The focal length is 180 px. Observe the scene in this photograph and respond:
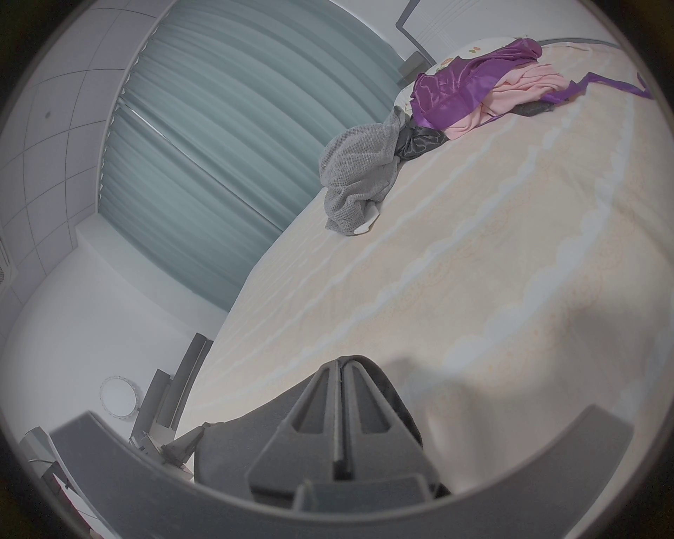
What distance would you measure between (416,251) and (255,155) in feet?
5.015

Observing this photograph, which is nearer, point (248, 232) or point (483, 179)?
point (483, 179)

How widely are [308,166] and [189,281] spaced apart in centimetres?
202.8

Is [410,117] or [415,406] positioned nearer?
[415,406]

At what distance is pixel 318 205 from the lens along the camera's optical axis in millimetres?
743

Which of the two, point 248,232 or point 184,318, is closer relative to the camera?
point 248,232

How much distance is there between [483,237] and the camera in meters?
0.107

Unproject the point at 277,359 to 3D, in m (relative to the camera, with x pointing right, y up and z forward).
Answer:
(-0.080, -0.122, 0.227)

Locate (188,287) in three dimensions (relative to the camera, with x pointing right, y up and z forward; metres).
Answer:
(-1.982, -0.241, 2.022)

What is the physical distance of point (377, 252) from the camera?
0.201 metres

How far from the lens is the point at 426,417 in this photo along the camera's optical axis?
0.241 feet

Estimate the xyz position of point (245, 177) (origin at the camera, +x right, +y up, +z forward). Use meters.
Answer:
(-0.738, 0.756, 1.292)

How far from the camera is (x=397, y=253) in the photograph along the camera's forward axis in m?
0.173

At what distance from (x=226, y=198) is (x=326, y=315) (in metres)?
1.657

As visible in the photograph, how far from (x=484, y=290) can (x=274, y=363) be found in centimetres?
24.9

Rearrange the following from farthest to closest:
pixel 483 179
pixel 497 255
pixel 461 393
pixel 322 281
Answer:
1. pixel 322 281
2. pixel 483 179
3. pixel 497 255
4. pixel 461 393

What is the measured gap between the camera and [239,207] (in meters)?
1.436

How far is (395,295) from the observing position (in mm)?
144

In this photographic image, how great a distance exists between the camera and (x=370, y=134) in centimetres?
28.0

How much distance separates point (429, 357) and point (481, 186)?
153 millimetres

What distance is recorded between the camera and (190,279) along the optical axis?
1.934m

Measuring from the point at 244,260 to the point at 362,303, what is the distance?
1.872 m

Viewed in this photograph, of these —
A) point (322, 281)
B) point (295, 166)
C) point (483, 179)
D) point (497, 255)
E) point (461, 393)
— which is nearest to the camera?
point (461, 393)
